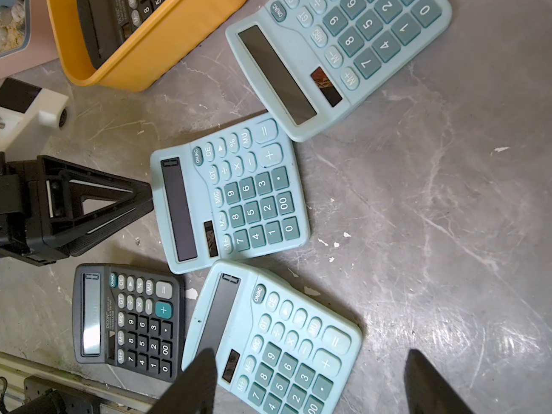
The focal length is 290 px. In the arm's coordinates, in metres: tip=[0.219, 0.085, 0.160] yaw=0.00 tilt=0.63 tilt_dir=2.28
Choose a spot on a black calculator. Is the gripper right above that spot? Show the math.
Black calculator: at (128, 301)
Where the gripper would land: (385, 265)
Gap right in the image ≈ -0.300 m
Gap up in the image ≈ -0.065 m
Image right, in the arm's axes = (cos(yaw), sin(yaw)) = (cos(0.00), sin(0.00)) = (1.000, 0.000)
Image up, in the arm's axes = (-sin(yaw), cos(yaw)) = (0.000, 1.000)
Move = gap right × image right + gap up × image up = -0.300 × (1.000, 0.000) + (-0.065) × (0.000, 1.000) = (-0.300, -0.065) m
Target = tip + move = (0.219, 0.085) + (-0.300, -0.065) = (-0.081, 0.020) m
Length of the move = √((-0.300)² + (-0.065)²) = 0.307 m
Lined up (within 0.02 m)? 0.307 ≥ 0.02, so no
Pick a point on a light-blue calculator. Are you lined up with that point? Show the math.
Light-blue calculator: at (360, 9)
Where the gripper would land: (385, 265)
Gap right in the image ≈ -0.016 m
Gap up in the image ≈ 0.193 m
Image right, in the arm's axes = (cos(yaw), sin(yaw)) = (cos(0.00), sin(0.00)) = (1.000, 0.000)
Image up, in the arm's axes = (-sin(yaw), cos(yaw)) = (0.000, 1.000)
Move = gap right × image right + gap up × image up = -0.016 × (1.000, 0.000) + 0.193 × (0.000, 1.000) = (-0.016, 0.193) m
Target = tip + move = (0.219, 0.085) + (-0.016, 0.193) = (0.203, 0.278) m
Length of the move = √((-0.016)² + 0.193²) = 0.194 m
Lined up (within 0.02 m)? 0.194 ≥ 0.02, so no
